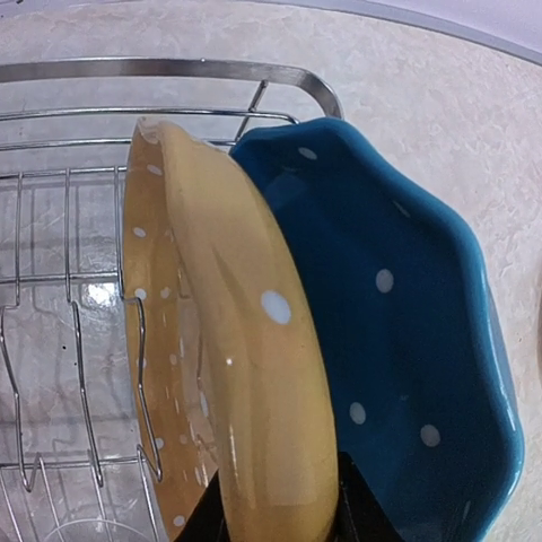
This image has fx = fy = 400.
**Question:** Which side of centre, right or left, is the only one the part of the blue plate at x=392, y=268 is absent from?
**Answer:** Left

**Question:** If I add a logo on one half, which half makes it overlap the part of the dish rack at x=8, y=175, right or left?
**Answer:** Left

**Question:** Does the right side of the frame lie nearer to the dish rack at x=8, y=175 than the left side does?
**Answer:** No

